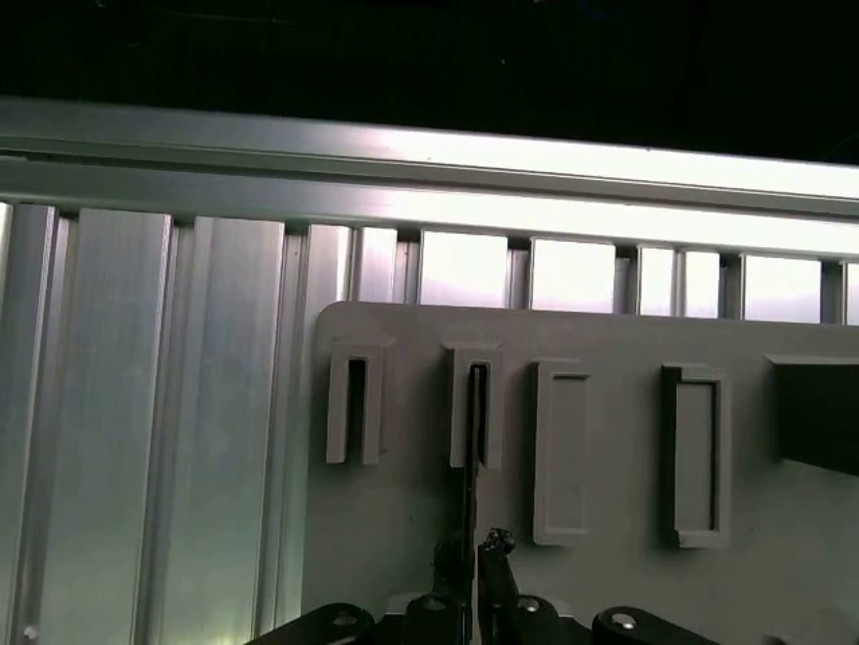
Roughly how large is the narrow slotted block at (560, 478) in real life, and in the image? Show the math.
Real size ≈ 5.9 cm
Edge pixels: (559, 545), (562, 361)
Size in the image = sqrt((562 - 559)^2 + (545 - 361)^2) = 184 px
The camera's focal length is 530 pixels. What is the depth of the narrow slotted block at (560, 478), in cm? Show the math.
Distance from the camera = focal length * real size / size in the image = 530 * 5.9 / 184 = 17.0 cm
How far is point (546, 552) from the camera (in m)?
0.180
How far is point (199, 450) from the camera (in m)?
0.179
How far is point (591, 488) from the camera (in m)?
0.182
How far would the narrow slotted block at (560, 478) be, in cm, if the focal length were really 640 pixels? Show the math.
Distance from the camera = focal length * real size / size in the image = 640 * 5.9 / 184 = 20.5 cm
